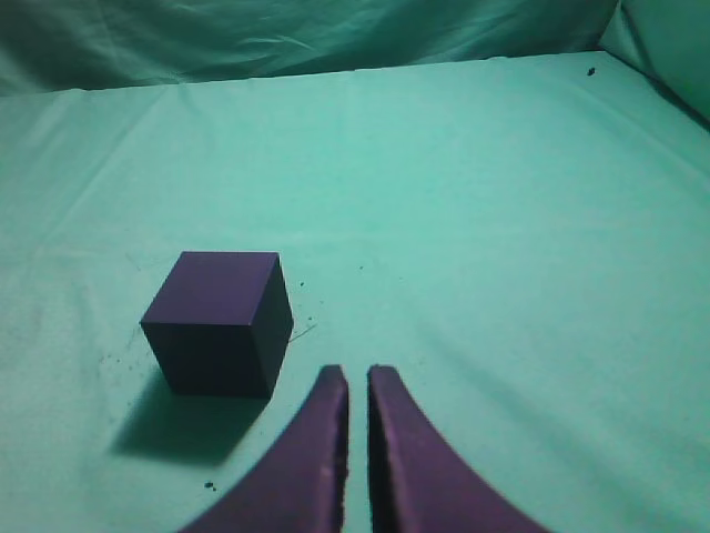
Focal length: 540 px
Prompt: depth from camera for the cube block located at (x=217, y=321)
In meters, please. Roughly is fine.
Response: Roughly 0.26 m from the viewpoint.

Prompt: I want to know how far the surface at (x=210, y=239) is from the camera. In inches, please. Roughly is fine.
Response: Its depth is about 16 in.

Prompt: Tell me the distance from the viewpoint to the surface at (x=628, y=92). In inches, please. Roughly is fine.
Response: 22 in or so.

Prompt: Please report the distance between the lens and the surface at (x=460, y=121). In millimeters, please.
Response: About 529 mm.

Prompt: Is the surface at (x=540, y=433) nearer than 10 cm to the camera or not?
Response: No.

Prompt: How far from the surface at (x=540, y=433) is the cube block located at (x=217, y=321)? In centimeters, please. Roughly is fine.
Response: roughly 16 cm

